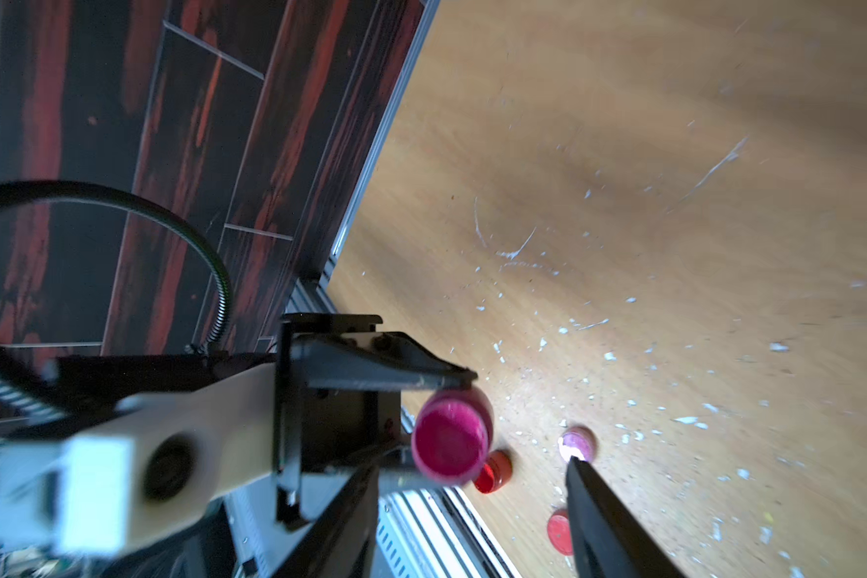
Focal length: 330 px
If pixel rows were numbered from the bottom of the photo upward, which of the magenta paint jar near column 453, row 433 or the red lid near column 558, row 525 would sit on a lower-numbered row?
The red lid.
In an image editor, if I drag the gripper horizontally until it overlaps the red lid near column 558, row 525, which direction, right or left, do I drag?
Right.
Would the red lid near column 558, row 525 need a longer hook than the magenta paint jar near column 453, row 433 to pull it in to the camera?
Yes.
